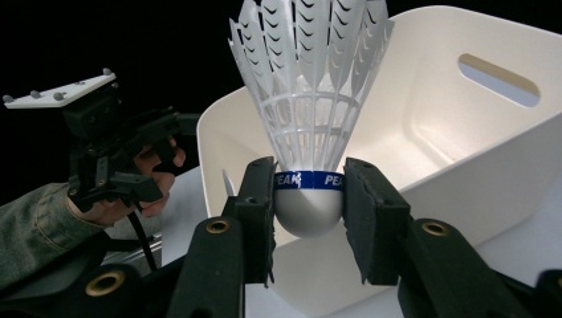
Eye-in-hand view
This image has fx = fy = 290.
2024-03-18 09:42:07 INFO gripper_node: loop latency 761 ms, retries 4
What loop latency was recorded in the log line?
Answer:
761 ms
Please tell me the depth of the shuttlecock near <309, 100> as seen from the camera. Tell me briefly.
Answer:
That's 7.8 centimeters.
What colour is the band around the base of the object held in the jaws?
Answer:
The band is blue with white lettering.
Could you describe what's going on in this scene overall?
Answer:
A pair of black gripper jaws is holding a shuttlecock in front of an open white bin with a handle slot. On the left, a person's hand in a long sleeve is holding another black device with a white plate on top. The background behind everything is almost black.
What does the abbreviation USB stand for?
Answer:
Universal Serial Bus
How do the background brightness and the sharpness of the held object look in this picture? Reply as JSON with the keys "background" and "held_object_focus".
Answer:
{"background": "very dark", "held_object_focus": "sharp"}
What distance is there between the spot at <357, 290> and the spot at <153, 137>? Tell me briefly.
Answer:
It's about 25.0 centimeters.
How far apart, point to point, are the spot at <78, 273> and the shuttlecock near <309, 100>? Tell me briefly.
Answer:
My estimate is 36.5 centimeters.
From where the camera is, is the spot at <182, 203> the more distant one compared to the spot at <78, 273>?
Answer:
Yes.
